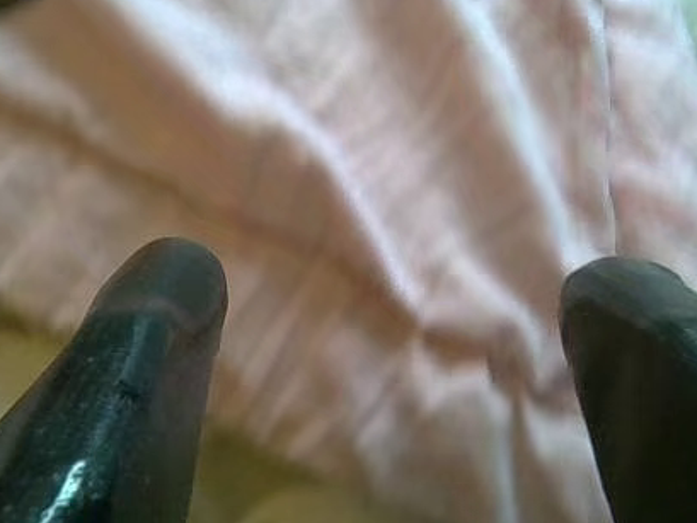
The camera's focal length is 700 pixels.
Prompt: What distance separates the spot at [203, 2] from the camera?
(1) 4.6 cm
(2) 10.0 cm
(3) 21.7 cm
Response: 3

Prompt: Checking: how far is the spot at [126, 162] from my camera right now?
(1) 12.8 cm
(2) 20.1 cm
Response: 2

Prompt: The spot at [190, 87] — depth?
(1) 73.7 cm
(2) 38.2 cm
(3) 19.8 cm
Response: 3

Prompt: Work out how far the spot at [190, 29] is from the camera's viewpoint.
(1) 14.6 cm
(2) 20.9 cm
Response: 2

Prompt: i need the depth for the spot at [113, 186]
(1) 20.1 cm
(2) 10.2 cm
Response: 1

